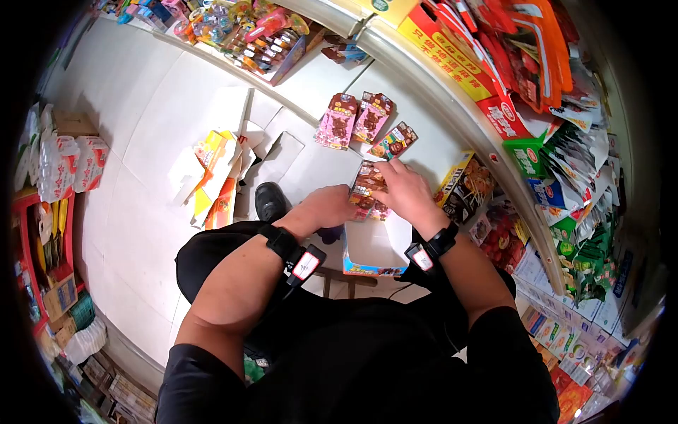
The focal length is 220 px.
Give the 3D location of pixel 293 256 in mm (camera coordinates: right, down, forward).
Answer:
(-73, 58, 305)

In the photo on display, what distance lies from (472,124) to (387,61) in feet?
0.446

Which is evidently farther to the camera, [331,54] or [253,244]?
[331,54]

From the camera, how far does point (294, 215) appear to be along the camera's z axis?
32.2cm

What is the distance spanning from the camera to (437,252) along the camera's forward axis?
360 millimetres

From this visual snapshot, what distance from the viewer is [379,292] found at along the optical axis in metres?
0.888

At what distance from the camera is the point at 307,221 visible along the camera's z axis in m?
0.319

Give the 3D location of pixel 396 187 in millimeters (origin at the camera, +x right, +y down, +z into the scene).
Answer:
(95, -52, 386)

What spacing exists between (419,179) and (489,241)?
0.499 meters

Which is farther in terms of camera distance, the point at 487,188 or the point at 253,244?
the point at 487,188

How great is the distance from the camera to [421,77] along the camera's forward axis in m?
0.214

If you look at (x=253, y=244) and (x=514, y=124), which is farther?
(x=253, y=244)

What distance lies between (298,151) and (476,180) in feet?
1.990

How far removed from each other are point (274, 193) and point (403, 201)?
1.593 feet

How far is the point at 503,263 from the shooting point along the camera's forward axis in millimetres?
698

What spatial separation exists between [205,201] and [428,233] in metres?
0.703

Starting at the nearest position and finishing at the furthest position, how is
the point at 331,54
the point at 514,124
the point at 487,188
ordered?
the point at 514,124
the point at 331,54
the point at 487,188

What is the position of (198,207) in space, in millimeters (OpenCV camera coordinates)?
(-528, -33, 659)

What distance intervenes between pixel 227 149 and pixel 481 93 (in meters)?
0.718

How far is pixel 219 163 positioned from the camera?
0.647 metres

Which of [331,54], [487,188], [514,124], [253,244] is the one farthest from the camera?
[487,188]

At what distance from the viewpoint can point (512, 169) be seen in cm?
24.9

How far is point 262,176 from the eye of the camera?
72.8 centimetres
